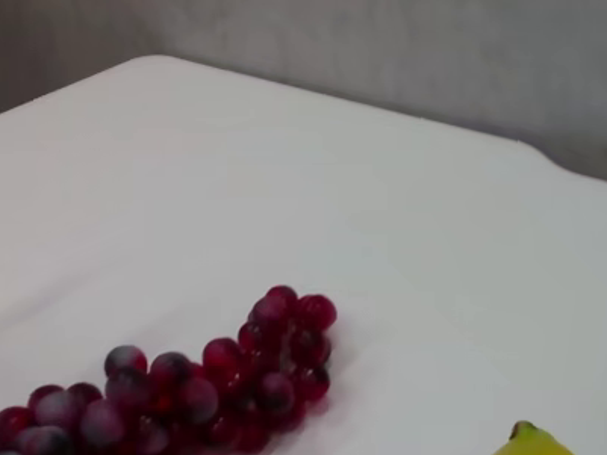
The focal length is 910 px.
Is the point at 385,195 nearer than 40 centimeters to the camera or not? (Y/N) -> N
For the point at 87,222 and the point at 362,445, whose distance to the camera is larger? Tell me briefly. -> The farther one is the point at 87,222.
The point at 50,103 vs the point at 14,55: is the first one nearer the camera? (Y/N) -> Y
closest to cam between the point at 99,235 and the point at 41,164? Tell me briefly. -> The point at 99,235 is nearer the lens.
